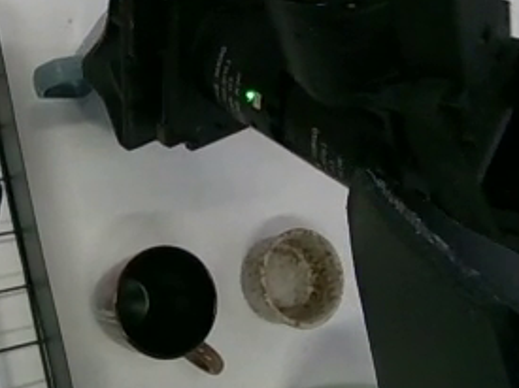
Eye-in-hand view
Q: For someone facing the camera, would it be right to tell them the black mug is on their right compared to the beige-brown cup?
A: yes
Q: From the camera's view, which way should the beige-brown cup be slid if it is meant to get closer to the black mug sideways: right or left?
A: left
